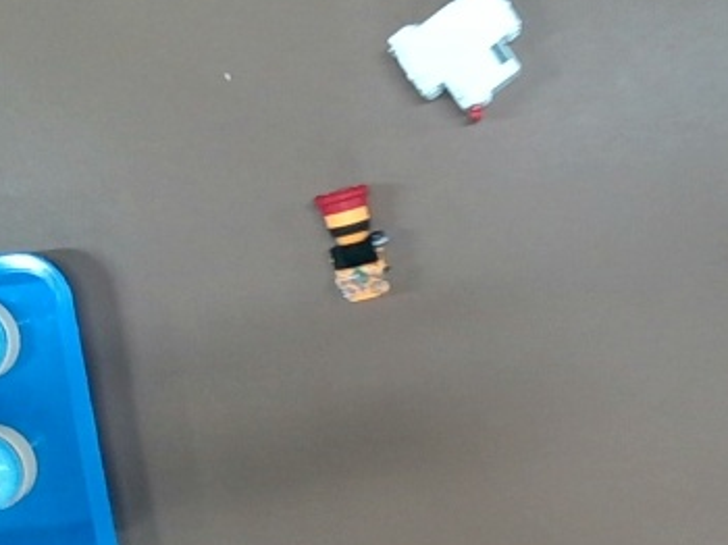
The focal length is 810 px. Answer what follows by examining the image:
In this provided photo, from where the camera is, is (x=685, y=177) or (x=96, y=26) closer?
(x=685, y=177)

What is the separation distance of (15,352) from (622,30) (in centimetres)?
49.4

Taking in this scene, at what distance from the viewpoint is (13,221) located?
0.624 metres

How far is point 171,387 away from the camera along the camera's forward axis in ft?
2.026

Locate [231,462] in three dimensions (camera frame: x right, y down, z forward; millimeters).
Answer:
(-99, 144, 616)

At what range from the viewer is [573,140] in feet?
1.782

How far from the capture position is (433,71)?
523 mm

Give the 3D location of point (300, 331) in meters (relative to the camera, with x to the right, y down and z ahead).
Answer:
(-0.045, 0.044, 0.594)

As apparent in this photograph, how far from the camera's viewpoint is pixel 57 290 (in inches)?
23.14

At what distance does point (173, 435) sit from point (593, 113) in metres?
0.388

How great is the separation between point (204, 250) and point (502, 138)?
228 mm

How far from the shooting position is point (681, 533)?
1.838ft

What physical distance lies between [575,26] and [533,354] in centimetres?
22.7

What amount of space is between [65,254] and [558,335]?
0.366 m

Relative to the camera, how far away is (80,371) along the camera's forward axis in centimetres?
59.4

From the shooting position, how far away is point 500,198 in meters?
0.557

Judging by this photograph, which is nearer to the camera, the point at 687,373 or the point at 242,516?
the point at 687,373

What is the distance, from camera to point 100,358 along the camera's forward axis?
62.5 cm

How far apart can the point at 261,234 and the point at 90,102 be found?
0.502ft

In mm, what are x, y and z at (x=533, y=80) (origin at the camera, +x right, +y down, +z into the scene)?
(116, -131, 544)

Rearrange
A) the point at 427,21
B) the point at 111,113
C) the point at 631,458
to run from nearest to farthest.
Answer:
the point at 427,21, the point at 631,458, the point at 111,113

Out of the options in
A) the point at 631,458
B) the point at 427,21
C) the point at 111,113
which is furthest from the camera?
the point at 111,113

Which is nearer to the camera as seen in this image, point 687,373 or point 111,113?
point 687,373
